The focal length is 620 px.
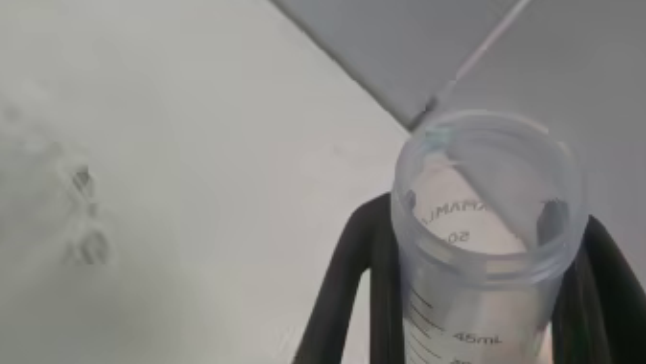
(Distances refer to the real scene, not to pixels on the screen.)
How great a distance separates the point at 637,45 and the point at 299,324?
0.229m

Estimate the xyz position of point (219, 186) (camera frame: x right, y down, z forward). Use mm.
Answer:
(-59, 4, 379)

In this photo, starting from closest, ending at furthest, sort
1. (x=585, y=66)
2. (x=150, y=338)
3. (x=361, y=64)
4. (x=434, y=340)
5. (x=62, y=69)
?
(x=434, y=340), (x=585, y=66), (x=150, y=338), (x=62, y=69), (x=361, y=64)

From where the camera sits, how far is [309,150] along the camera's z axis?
0.402m

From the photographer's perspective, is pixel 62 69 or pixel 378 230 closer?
pixel 378 230

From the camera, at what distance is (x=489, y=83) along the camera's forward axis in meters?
0.350

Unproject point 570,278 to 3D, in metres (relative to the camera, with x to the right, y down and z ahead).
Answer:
(0.043, 0.016, 0.101)

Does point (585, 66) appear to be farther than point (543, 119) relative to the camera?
No

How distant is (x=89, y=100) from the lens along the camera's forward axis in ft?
1.246

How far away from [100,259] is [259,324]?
0.090 m

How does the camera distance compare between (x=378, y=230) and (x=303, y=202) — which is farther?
(x=303, y=202)

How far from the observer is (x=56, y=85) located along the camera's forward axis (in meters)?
0.378

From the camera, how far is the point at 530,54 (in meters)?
0.316

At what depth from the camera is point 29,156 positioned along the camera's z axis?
354mm

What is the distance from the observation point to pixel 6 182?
0.346m

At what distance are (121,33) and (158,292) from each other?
15.9 cm

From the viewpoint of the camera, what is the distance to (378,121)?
0.423 meters

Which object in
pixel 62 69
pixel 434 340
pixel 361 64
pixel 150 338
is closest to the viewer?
pixel 434 340

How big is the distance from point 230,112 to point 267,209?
66mm

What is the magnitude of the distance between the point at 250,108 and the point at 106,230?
113 mm

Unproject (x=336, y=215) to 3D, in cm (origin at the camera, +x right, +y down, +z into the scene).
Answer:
(0.9, 2.1, 39.0)

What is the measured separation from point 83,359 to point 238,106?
17.0 centimetres

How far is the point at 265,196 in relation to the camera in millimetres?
384
